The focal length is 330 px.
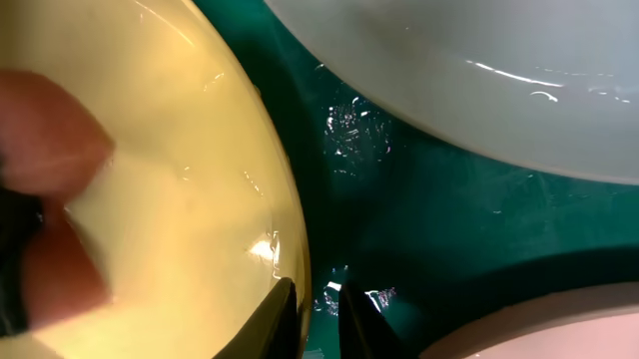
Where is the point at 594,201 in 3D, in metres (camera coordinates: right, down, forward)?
(0.071, 0.006, 0.082)

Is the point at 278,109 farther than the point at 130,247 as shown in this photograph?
No

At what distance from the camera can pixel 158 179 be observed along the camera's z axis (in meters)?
0.106

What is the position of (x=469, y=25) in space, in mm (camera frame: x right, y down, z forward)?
(36, -36, 75)

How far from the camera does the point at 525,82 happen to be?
0.076 metres

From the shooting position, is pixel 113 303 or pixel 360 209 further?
pixel 113 303

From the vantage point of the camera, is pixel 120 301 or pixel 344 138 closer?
pixel 344 138

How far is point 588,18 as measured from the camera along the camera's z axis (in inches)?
2.72

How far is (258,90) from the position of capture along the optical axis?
0.092 m

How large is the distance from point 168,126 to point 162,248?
0.042 meters

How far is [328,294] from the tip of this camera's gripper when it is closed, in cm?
1.1

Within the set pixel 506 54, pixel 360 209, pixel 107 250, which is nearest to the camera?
pixel 506 54

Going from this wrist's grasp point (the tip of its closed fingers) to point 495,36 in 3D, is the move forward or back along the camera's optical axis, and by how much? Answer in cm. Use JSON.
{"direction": "back", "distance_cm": 2.0}

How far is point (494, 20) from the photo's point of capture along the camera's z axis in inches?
2.91

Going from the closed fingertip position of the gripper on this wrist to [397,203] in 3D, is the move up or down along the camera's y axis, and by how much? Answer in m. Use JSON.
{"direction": "up", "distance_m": 0.027}

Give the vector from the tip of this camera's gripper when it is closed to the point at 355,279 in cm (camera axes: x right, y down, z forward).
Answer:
(1.2, -0.3, 0.6)

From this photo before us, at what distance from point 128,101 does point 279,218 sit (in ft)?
0.202

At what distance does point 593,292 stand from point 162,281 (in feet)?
0.425

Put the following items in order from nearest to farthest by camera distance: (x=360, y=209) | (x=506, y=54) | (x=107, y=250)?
(x=506, y=54)
(x=360, y=209)
(x=107, y=250)

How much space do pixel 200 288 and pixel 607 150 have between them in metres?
0.121

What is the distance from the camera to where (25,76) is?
11.1 cm

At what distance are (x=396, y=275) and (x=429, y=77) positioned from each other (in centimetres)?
5.8

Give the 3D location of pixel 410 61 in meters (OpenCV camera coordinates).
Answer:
(0.023, -0.029, 0.080)

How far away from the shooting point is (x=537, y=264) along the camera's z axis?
3.47 inches

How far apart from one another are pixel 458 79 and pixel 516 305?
65mm

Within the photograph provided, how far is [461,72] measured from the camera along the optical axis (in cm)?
7.9

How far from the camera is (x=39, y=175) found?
116mm
